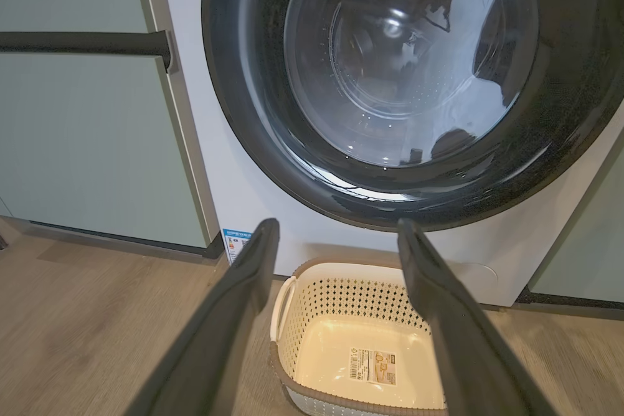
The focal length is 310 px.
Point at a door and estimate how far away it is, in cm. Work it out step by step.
Position in the image: (572, 111)
Edges: (218, 99), (622, 99)
Size in the image = 622 - 218 = 404 px
Real size: about 45.7 cm
Distance = focal length * real size / size in the image = 310 * 45.7 / 404 = 35.1 cm
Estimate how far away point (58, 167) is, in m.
0.560
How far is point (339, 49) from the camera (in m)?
0.388
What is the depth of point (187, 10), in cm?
36.8
